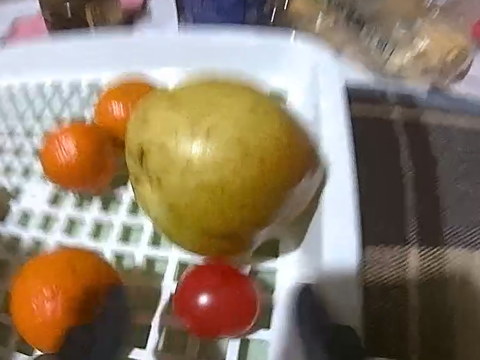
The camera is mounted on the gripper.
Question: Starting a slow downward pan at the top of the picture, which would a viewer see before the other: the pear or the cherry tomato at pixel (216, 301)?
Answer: the pear

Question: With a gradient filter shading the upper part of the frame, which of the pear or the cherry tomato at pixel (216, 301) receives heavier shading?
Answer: the pear

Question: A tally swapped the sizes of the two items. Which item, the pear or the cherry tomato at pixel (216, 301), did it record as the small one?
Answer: the pear

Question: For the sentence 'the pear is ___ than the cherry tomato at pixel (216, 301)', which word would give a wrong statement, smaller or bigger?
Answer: smaller

